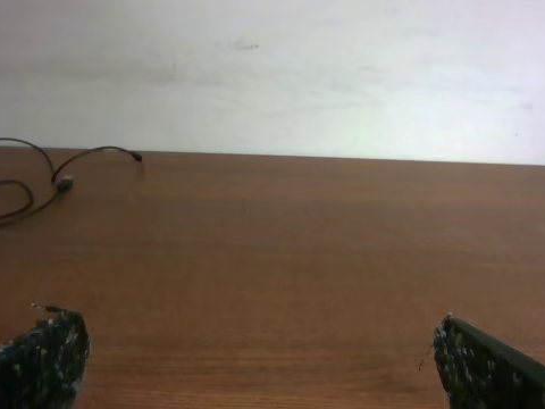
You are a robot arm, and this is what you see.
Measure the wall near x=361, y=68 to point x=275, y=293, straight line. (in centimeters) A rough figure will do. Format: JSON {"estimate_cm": 38}
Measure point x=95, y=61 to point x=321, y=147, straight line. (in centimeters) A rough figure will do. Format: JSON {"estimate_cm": 38}
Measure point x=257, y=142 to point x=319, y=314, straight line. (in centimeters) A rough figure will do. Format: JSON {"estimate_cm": 36}
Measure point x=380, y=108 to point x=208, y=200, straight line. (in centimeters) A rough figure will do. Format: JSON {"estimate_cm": 31}
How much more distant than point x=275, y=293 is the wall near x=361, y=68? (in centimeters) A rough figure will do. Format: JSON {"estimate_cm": 22}
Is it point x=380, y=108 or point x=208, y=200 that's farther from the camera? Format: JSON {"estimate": "point x=380, y=108"}
